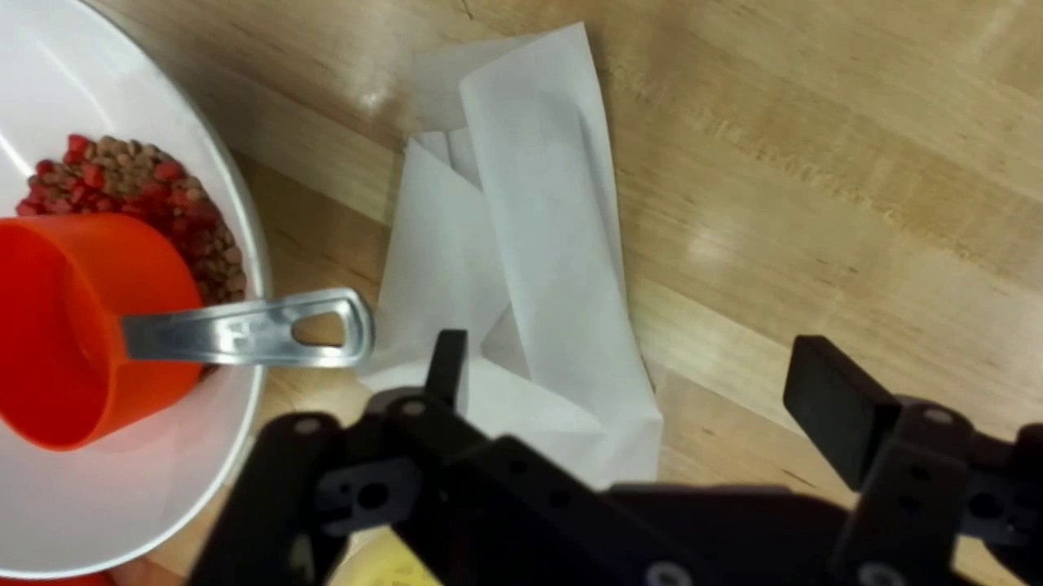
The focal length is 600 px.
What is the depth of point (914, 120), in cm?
19.2
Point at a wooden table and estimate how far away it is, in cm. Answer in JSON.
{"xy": [814, 203], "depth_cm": 20.0}
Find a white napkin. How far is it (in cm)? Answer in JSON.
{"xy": [538, 244], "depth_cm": 20.3}
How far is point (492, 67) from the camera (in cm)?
19.1
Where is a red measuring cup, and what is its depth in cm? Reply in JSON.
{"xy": [154, 269], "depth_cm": 18.4}
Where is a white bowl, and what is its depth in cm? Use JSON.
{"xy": [90, 520], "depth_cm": 18.9}
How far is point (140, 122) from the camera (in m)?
0.201
